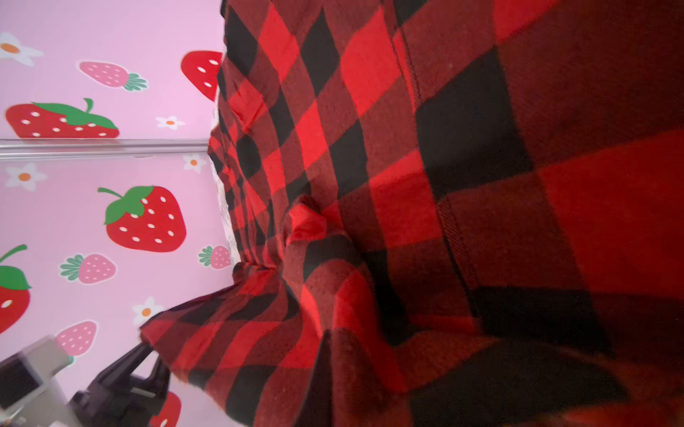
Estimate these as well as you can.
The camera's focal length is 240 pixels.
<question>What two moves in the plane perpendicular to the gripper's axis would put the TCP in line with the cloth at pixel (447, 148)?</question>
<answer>Right by 4.6 centimeters, up by 6.4 centimeters</answer>
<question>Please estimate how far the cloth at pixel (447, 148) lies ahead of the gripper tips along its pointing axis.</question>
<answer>Around 3.5 centimeters</answer>
